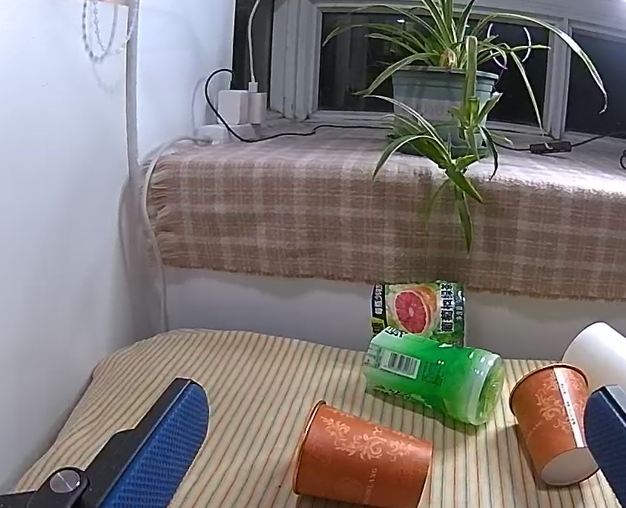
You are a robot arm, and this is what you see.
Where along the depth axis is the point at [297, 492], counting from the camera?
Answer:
28.4 cm
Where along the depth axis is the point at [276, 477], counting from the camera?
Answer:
32.1 cm
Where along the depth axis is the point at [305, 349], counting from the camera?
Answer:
49.9 cm
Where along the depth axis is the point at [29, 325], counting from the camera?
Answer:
38.8 cm
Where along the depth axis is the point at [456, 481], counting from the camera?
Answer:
30.8 cm
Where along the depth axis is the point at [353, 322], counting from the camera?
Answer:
53.8 cm
